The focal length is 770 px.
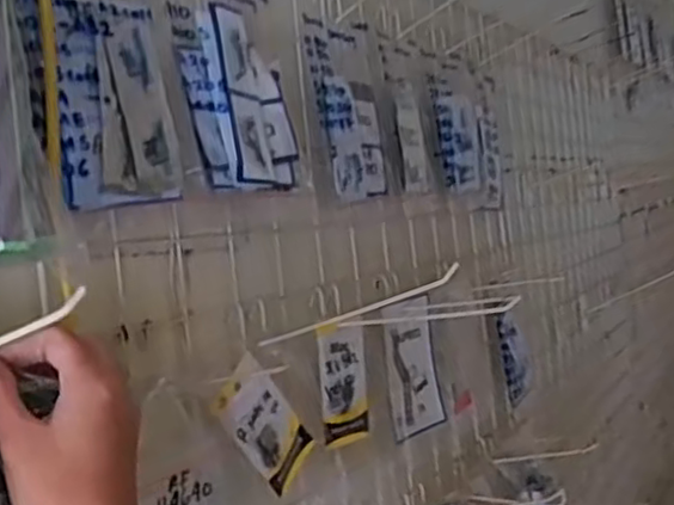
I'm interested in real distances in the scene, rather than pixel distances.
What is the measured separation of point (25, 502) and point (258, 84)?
1.210ft

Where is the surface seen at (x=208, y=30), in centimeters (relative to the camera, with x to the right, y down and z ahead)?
(-9.4, -16.2, 56.0)

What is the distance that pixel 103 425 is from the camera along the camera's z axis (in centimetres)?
32.4

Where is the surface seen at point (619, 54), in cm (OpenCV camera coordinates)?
(58.1, -40.8, 155.7)

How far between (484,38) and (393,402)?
0.522m

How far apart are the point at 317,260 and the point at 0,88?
1.278 ft

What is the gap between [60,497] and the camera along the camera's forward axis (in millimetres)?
302

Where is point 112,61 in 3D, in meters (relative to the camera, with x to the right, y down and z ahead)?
(-0.141, -0.120, 0.485)

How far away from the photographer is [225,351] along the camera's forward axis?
1.916 ft

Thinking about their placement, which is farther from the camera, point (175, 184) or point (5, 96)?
point (175, 184)

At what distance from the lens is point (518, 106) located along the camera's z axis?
112.5 cm

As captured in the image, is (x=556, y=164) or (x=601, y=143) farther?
(x=601, y=143)

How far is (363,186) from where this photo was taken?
72.2cm

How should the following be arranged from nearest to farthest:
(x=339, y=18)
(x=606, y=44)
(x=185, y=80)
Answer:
(x=185, y=80) → (x=339, y=18) → (x=606, y=44)

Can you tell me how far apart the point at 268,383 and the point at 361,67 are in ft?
1.079

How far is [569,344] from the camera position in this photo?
1284mm

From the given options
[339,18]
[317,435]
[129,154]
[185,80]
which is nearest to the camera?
[129,154]

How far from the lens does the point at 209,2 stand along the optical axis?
56.8cm

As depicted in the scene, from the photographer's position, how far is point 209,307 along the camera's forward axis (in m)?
0.587

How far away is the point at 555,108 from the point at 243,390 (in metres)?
0.895

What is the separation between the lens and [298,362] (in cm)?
64.5

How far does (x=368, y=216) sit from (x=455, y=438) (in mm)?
289

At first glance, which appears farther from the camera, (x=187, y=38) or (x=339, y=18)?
(x=339, y=18)
